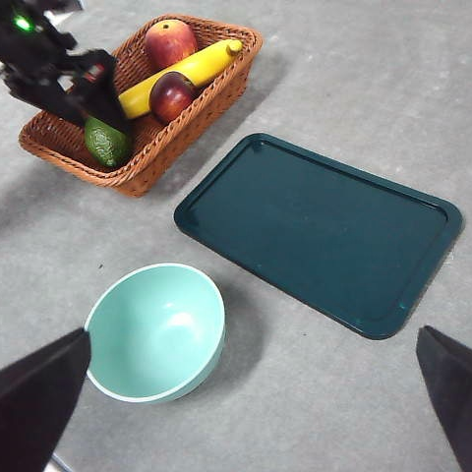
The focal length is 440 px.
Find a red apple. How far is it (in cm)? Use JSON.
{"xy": [170, 42], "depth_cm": 58.2}
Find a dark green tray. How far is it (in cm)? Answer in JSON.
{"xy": [319, 230], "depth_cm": 44.7}
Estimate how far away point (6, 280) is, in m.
0.49
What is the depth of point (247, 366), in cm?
38.4
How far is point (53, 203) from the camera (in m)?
0.55
